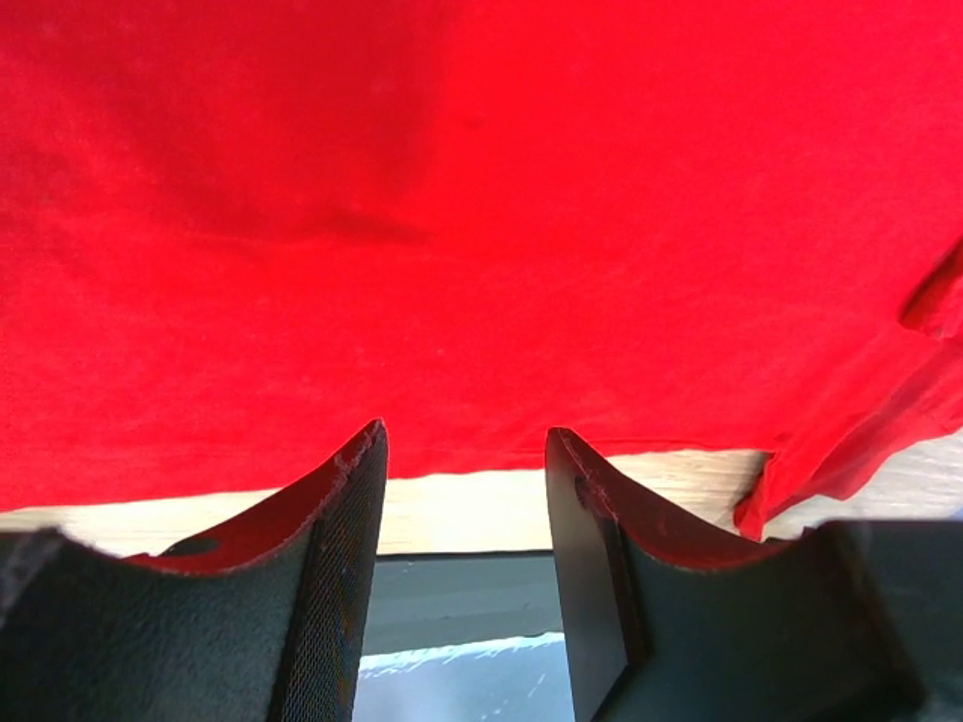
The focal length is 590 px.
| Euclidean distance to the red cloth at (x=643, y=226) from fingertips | 3.8 inches |
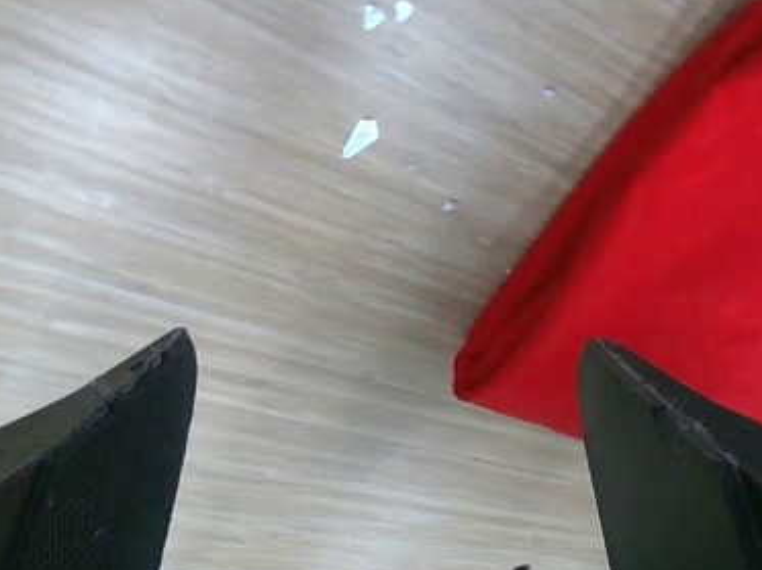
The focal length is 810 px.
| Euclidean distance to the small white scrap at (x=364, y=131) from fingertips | 5.5 inches |
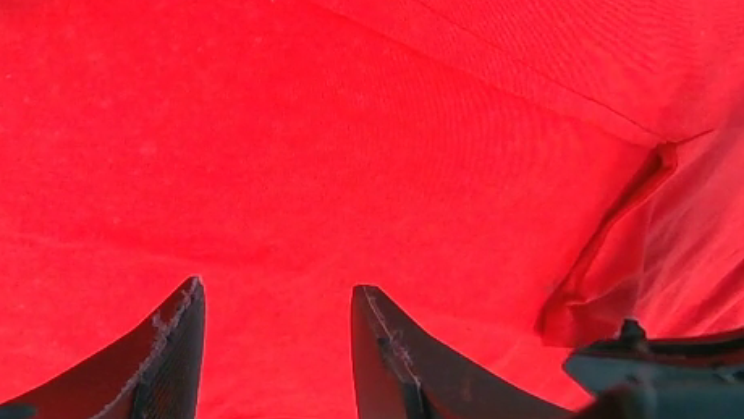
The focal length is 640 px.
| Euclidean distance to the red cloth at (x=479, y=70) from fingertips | 6.4 inches |
